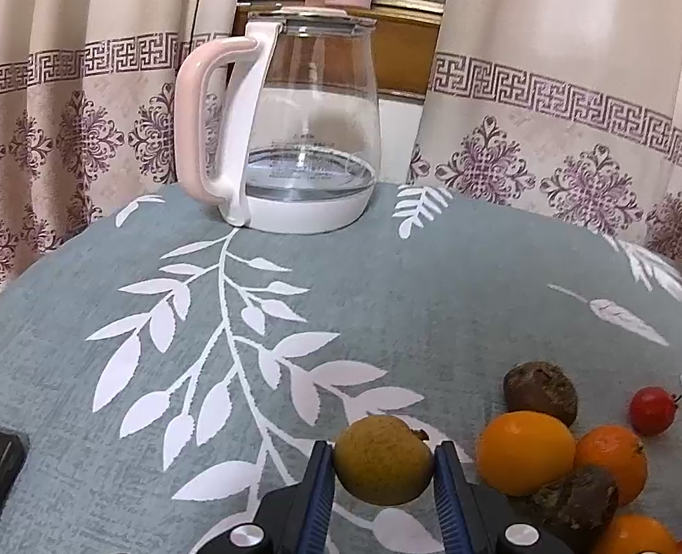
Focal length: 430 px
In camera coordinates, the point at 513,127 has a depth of 49.7cm.
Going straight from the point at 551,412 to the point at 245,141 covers 28.6cm.
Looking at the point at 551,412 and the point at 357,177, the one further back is the point at 357,177.
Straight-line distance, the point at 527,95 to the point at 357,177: 27.7cm.
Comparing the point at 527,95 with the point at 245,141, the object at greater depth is the point at 527,95.
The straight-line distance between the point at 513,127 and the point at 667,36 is 26.0cm.
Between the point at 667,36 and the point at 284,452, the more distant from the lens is the point at 667,36.
